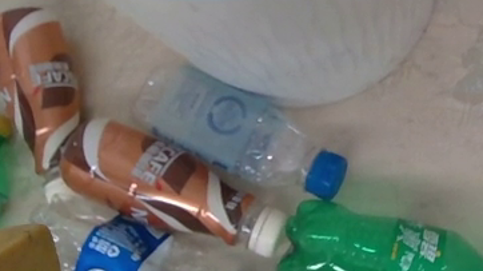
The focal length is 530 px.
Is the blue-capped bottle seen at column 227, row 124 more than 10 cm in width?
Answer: no
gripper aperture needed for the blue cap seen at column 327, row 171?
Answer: 2.4 cm
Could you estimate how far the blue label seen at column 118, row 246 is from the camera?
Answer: 34.1 cm
